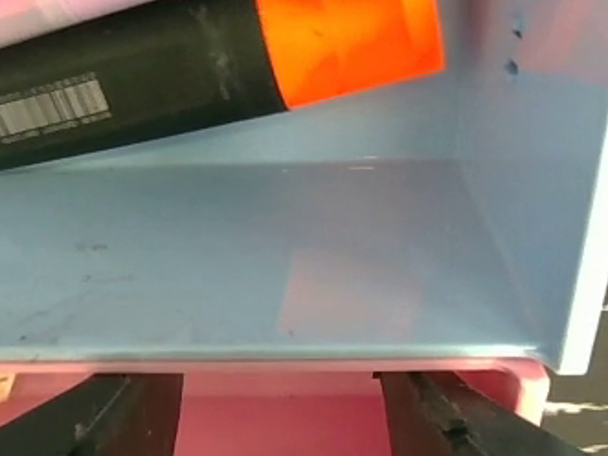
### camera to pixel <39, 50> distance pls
I'd estimate 13.7 centimetres.

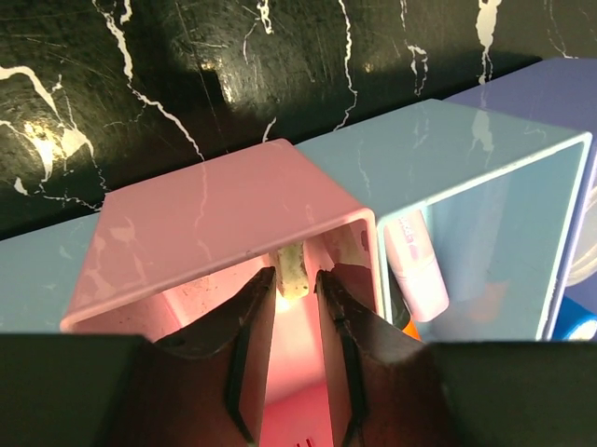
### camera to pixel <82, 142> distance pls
I'd estimate 12.5 centimetres.

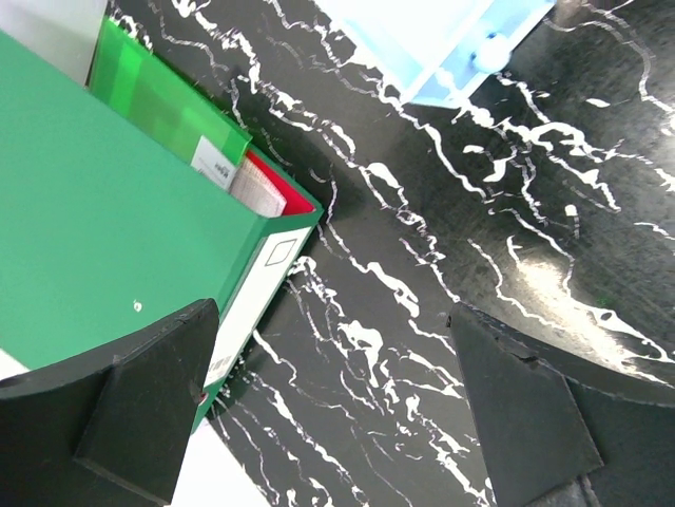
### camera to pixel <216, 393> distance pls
I'd estimate 42.1 centimetres.

